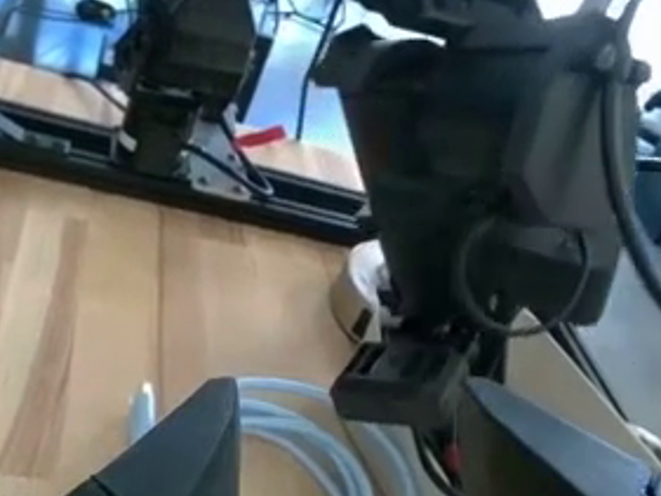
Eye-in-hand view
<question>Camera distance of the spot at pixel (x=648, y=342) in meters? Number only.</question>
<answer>2.760</answer>
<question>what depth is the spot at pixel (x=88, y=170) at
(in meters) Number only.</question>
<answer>0.591</answer>
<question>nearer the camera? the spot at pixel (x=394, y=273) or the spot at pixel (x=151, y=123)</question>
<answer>spot at pixel (x=394, y=273)</answer>
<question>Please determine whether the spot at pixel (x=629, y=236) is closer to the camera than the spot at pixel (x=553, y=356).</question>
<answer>yes</answer>
